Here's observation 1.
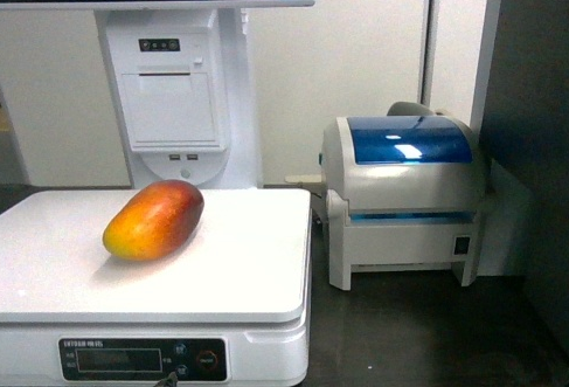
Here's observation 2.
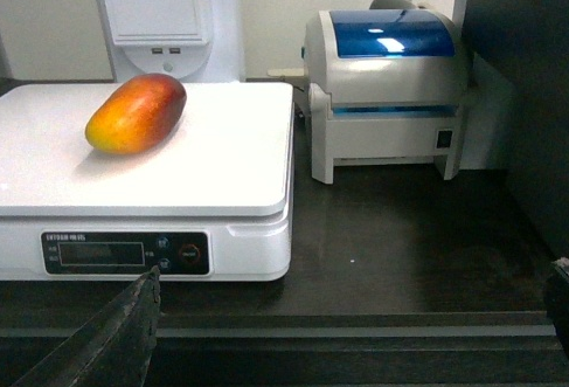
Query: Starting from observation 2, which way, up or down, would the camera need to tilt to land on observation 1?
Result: Up
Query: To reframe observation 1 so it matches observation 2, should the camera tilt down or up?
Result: Down
